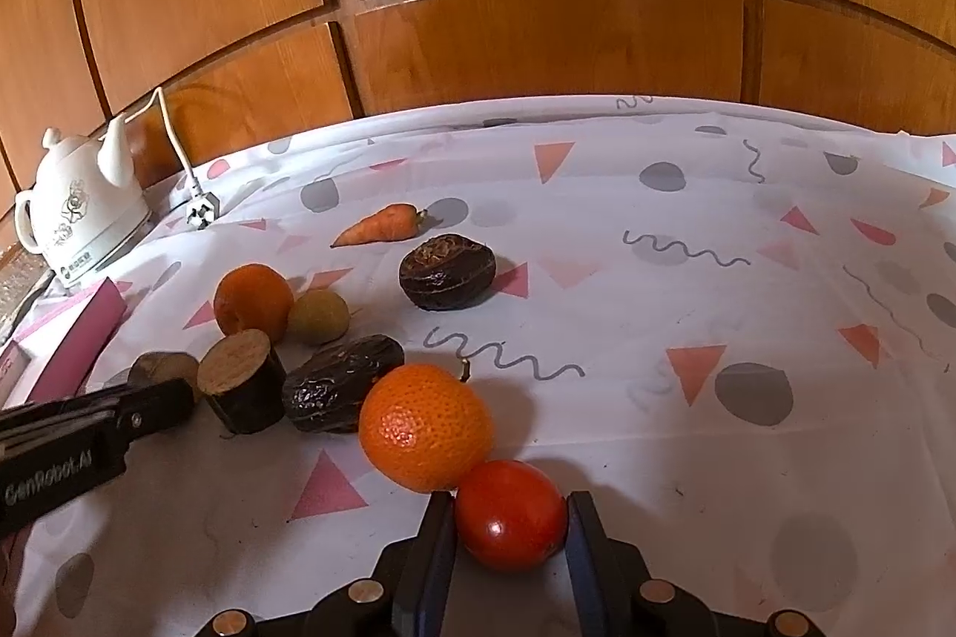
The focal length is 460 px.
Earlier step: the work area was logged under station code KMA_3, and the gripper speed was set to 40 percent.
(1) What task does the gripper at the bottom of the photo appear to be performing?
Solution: Grasping a tomato.
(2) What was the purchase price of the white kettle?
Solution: The photo cannot show that.
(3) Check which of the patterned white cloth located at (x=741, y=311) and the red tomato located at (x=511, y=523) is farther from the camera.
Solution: I'd go with the patterned white cloth.
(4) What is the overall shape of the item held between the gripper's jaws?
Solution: Round, roughly spherical.
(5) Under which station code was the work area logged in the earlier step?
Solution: KMA_3
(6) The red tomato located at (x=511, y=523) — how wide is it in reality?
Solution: 2.8 cm or so.
